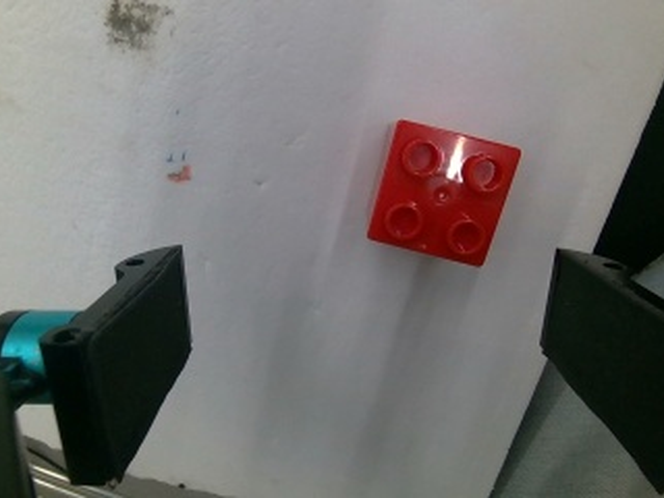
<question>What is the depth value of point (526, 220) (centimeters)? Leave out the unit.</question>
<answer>15.2</answer>
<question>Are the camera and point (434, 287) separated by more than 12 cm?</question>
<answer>Yes</answer>
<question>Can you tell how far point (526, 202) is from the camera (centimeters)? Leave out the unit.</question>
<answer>15.1</answer>
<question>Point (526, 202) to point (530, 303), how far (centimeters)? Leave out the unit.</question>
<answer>3.6</answer>
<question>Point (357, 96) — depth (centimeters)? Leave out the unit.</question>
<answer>14.8</answer>
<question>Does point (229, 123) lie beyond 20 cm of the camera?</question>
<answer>No</answer>
